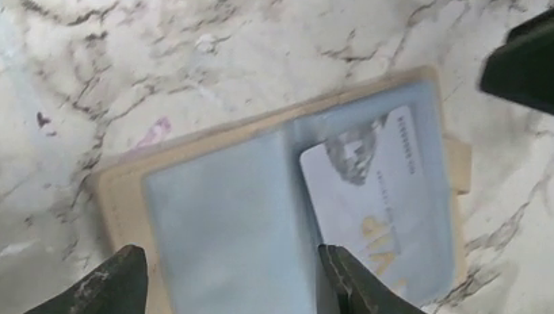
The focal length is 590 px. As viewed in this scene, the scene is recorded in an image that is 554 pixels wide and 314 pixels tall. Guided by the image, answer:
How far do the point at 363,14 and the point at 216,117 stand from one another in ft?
0.257

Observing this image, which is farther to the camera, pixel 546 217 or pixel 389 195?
pixel 546 217

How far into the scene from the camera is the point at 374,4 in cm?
24.5

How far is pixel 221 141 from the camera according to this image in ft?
0.695

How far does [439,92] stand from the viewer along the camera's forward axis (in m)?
0.270

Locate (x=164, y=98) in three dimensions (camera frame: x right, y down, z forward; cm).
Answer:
(-3.8, -2.0, 19.9)

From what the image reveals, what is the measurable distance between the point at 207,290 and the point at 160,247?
0.026 metres

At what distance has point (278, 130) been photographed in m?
0.225

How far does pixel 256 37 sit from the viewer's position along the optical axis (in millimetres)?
216

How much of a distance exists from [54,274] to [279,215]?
86 millimetres

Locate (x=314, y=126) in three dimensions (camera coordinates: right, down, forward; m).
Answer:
(0.015, -0.012, 0.234)

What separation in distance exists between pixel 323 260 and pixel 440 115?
15.8 cm

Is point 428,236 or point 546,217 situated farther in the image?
point 546,217

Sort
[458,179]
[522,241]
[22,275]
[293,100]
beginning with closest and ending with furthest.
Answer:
[22,275] → [293,100] → [458,179] → [522,241]

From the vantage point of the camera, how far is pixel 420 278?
27.5 cm

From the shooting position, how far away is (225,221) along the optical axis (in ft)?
0.707

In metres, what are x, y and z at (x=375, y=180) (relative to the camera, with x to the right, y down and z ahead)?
(0.042, 0.010, 0.254)

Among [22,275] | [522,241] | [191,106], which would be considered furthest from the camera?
[522,241]

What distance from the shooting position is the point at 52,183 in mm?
181

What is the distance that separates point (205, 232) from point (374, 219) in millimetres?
81

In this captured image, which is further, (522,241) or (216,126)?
(522,241)

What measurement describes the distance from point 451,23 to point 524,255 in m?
0.134

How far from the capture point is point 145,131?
196mm
